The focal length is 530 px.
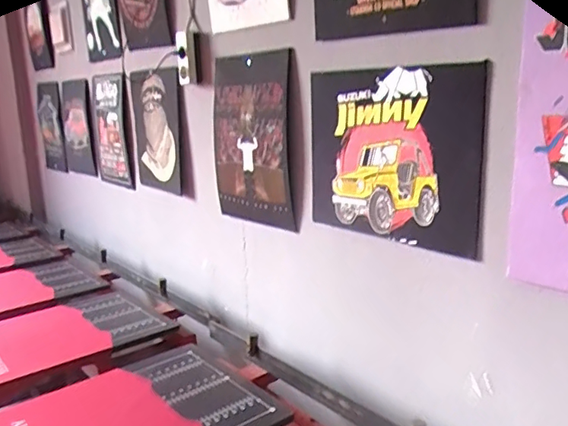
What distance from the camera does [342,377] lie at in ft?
4.15

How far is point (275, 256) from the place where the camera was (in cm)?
130.9

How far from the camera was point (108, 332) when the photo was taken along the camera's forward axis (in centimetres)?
133.8

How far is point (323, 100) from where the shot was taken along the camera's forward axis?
3.436ft

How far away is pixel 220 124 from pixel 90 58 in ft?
3.09

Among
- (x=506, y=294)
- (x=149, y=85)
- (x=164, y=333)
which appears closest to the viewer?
(x=506, y=294)

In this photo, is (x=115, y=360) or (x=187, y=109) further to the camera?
(x=187, y=109)

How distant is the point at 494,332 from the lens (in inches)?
33.98

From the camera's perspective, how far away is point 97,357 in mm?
1250

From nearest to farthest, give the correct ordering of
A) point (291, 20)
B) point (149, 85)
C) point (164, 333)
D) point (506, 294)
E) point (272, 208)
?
point (506, 294) < point (291, 20) < point (272, 208) < point (164, 333) < point (149, 85)

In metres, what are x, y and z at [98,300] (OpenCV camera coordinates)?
(-0.546, 0.258, 1.558)

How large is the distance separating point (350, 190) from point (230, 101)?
413 millimetres

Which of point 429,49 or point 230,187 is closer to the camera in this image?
point 429,49

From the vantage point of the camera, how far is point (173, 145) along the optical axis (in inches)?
60.35

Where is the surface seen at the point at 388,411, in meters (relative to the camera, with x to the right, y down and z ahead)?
(0.224, 0.427, 1.140)

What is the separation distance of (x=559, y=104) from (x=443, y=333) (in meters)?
0.45

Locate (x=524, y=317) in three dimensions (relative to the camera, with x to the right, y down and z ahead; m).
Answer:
(0.372, 0.162, 0.821)

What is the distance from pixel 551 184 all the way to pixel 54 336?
46.84 inches

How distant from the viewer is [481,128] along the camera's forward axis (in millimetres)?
817

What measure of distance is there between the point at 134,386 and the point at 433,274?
24.96 inches

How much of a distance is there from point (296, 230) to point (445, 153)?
1.467 ft

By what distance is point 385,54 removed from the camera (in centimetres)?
92.9

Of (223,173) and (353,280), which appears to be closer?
(353,280)
